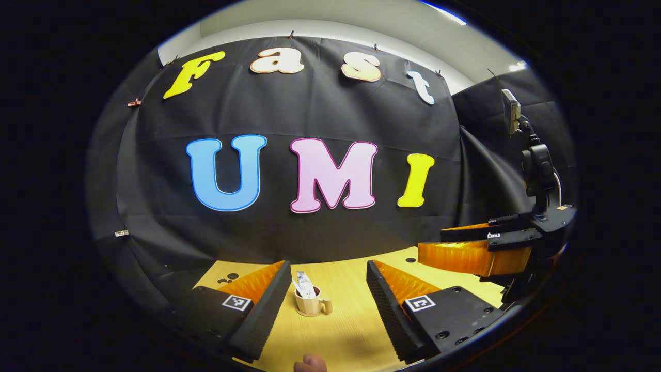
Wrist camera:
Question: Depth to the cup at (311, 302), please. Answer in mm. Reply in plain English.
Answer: 360 mm.

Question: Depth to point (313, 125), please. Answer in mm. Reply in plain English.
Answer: 571 mm.

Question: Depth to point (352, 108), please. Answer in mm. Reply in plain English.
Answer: 596 mm.

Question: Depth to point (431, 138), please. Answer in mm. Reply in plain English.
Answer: 694 mm.

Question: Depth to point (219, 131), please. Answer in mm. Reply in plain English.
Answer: 480 mm.

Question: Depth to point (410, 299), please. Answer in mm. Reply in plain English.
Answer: 63 mm.

